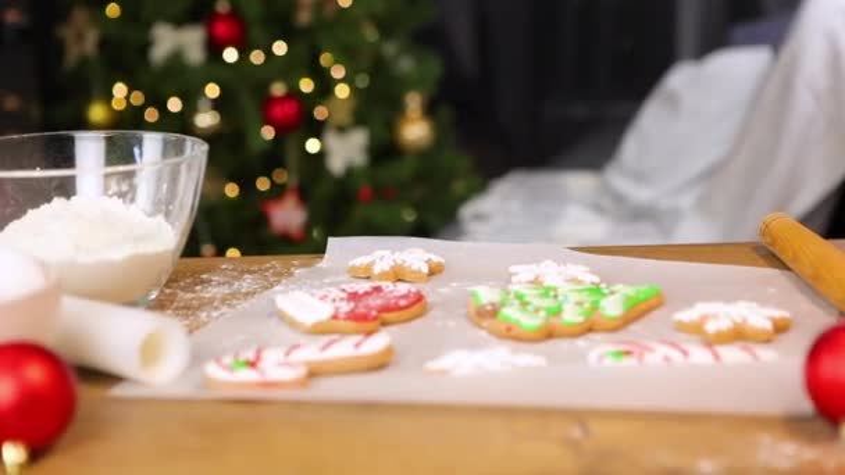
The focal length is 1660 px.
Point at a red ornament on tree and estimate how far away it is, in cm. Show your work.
Pixel: (286, 214)
Edge pixels: (282, 193), (295, 240)
Span in the image = √((295 − 282)² + (240 − 193)²) = 49 px
Real span ≈ 5.9 cm
Distance from the camera = focal length × real span ÷ span in the image = 1660 × 5.9 ÷ 49 = 199.9 cm
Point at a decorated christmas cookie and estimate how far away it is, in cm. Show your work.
Pixel: (559, 309)
Edge pixels: (469, 314), (662, 302)
Span in the image = √((662 − 469)² + (314 − 302)²) = 193 px
Real span ≈ 11.3 cm
Distance from the camera = focal length × real span ÷ span in the image = 1660 × 11.3 ÷ 193 = 97.2 cm
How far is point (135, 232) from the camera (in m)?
1.026
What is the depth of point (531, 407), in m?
0.893
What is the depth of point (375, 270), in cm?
105.6
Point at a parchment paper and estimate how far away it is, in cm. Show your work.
Pixel: (563, 354)
Edge pixels: (124, 382), (824, 327)
Span in the image = √((824 − 124)² + (382 − 327)²) = 702 px
Real span ≈ 39.8 cm
Distance from the camera = focal length × real span ÷ span in the image = 1660 × 39.8 ÷ 702 = 94.1 cm
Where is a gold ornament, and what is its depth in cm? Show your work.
Pixel: (414, 125)
Edge pixels: (413, 90), (414, 152)
Span in the image = √((414 − 413)² + (152 − 90)²) = 62 px
Real span ≈ 7.7 cm
Distance from the camera = focal length × real span ÷ span in the image = 1660 × 7.7 ÷ 62 = 206.2 cm
